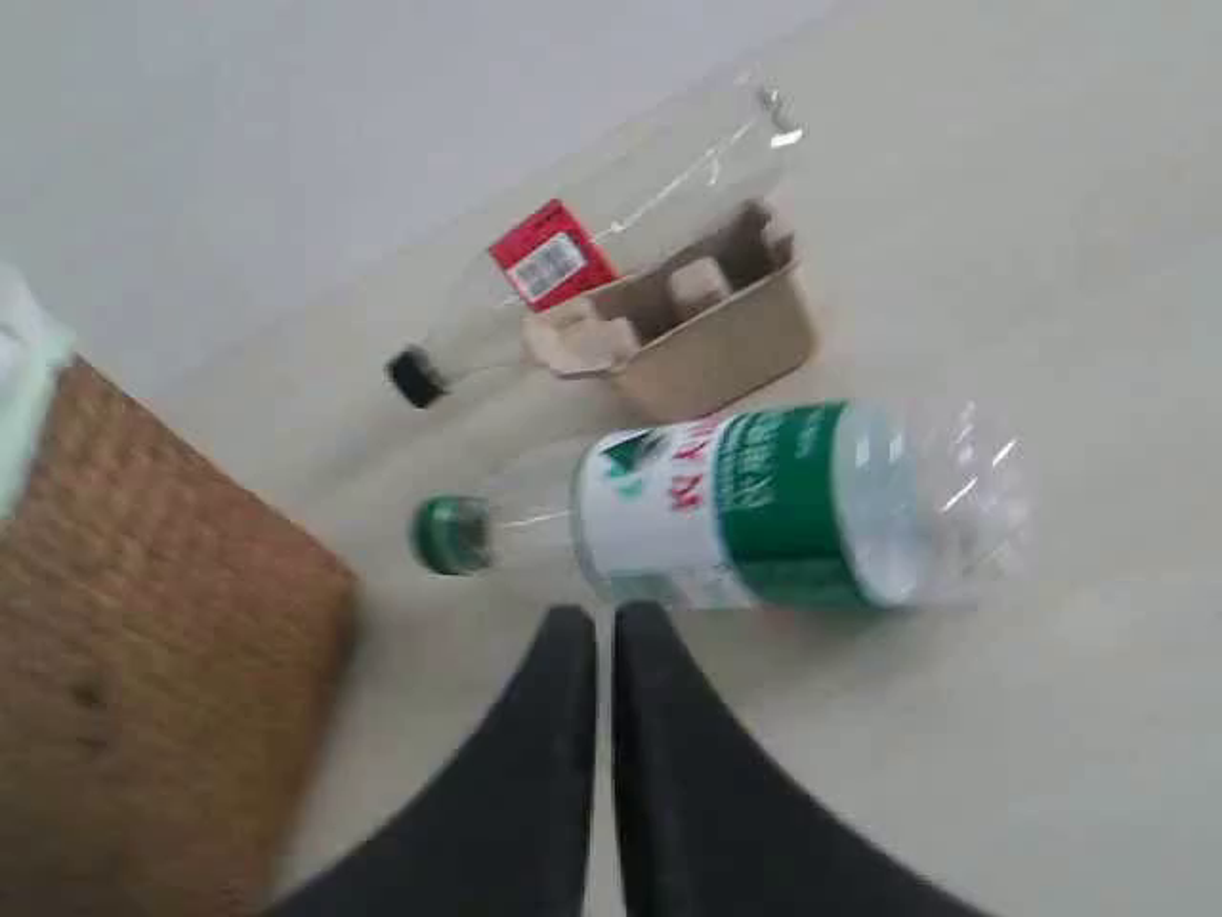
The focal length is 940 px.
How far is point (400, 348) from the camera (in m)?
0.61
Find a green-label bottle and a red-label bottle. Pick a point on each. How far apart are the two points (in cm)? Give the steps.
Green-label bottle: pixel (764, 505), depth ≈ 27.4 cm
Red-label bottle: pixel (556, 268), depth ≈ 46.3 cm
Gap across the image ≈ 12.2 cm
Depth gap = 46.3 - 27.4 = 18.9 cm
Total distance = sqrt(gap across the image^2 + depth gap^2) = sqrt(12.2^2 + 18.9^2) = 22.5 cm
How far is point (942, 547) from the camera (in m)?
0.30
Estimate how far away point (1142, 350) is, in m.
0.31
